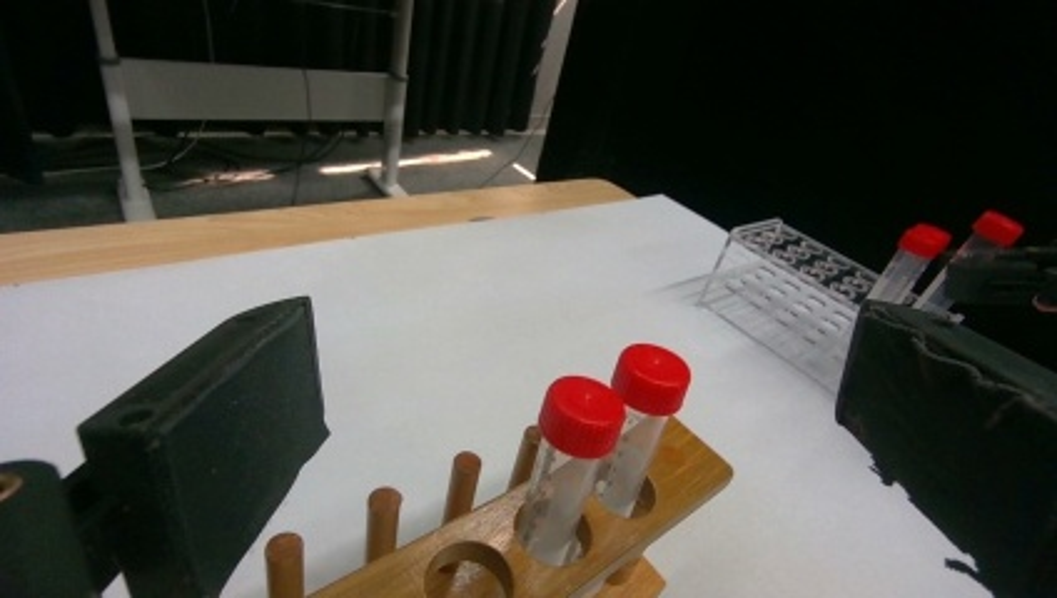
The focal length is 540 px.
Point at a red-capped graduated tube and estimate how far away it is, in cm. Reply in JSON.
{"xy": [582, 414], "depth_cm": 13.1}
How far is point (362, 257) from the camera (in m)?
0.408
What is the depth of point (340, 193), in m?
1.822
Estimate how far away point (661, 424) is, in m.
0.154
